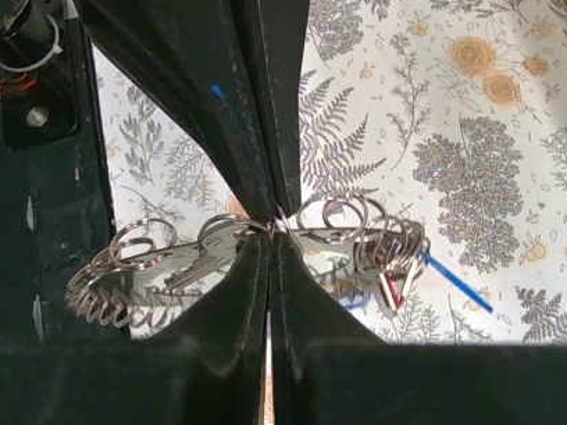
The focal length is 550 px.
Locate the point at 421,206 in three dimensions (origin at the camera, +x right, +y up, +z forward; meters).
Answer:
(0.112, 0.006, 0.444)

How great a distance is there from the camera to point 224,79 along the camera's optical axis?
12.2 centimetres

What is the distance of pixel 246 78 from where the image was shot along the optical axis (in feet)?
0.411

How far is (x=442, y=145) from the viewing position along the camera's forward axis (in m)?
0.457

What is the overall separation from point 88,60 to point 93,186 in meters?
0.129

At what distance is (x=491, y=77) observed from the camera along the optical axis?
18.52 inches

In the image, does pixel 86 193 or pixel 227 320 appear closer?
pixel 227 320

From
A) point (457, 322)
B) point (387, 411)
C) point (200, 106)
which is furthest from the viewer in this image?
point (457, 322)

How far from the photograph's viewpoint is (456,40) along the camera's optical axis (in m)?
0.483

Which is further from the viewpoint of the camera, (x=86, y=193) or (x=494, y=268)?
(x=86, y=193)

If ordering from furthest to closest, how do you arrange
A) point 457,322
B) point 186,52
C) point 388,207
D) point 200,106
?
point 388,207 > point 457,322 > point 200,106 > point 186,52

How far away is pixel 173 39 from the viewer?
111 millimetres

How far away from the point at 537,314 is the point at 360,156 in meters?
0.181

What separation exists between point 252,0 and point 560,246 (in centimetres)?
39.1

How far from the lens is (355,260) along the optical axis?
0.627 ft

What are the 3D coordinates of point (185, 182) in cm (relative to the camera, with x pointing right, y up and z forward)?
(-8.4, 2.6, 46.4)

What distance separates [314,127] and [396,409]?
0.446m

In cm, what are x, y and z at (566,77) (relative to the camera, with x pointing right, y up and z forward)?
(24.4, 11.7, 46.5)

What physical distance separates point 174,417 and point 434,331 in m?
0.408

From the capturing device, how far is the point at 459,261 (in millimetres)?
430

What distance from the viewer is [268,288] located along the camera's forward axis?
0.105 meters

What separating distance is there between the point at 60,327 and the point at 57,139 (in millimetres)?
165

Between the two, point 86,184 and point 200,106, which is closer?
point 200,106
